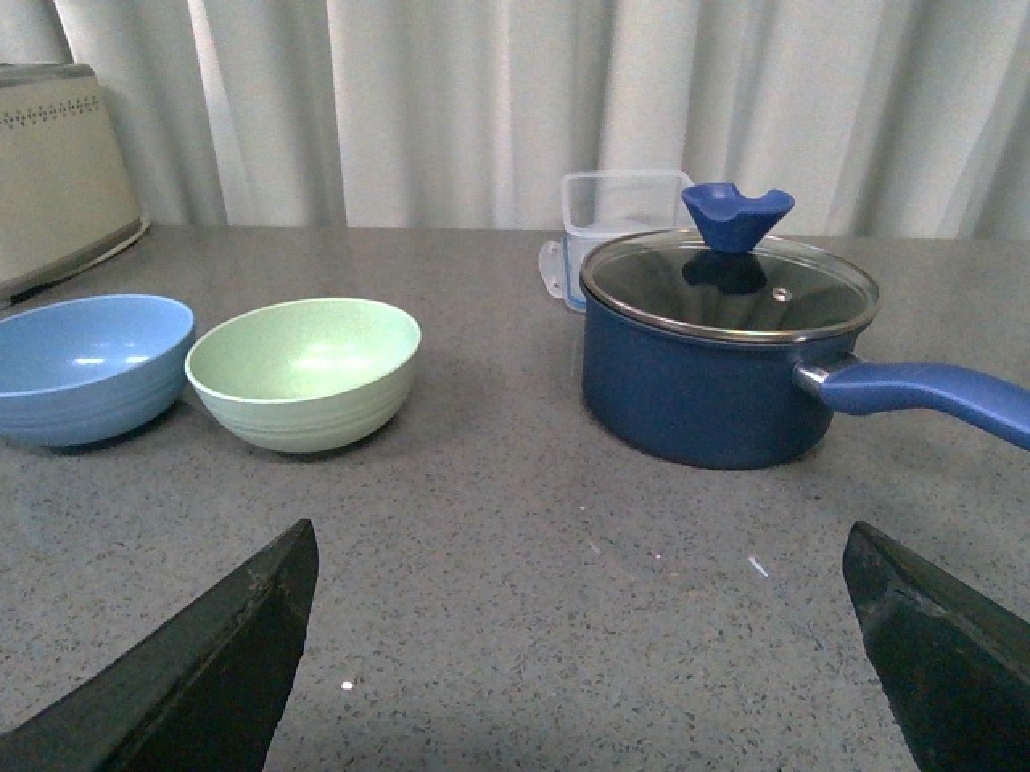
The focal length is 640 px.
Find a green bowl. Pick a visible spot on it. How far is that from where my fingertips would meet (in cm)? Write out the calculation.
Where the fingertips would meet: at (566, 537), depth ≈ 10.0 cm
Green bowl: at (304, 372), depth ≈ 42.3 cm
Ahead = object depth − fingertip depth = 42.3 − 10.0 = 32.3 cm
Right of the fingertips ≈ -14.7 cm
Down from the fingertips ≈ -3.7 cm
Straight-line distance = √(ahead² + right² + down²) = √(32.3² + (-14.7)² + (-3.7)²) = 35.7 cm
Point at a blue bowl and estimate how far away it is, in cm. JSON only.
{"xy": [81, 365], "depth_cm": 42.6}
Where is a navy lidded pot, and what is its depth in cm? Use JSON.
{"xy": [725, 362], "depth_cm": 31.8}
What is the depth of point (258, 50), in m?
0.666
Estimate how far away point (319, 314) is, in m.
0.427
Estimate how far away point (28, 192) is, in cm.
56.1
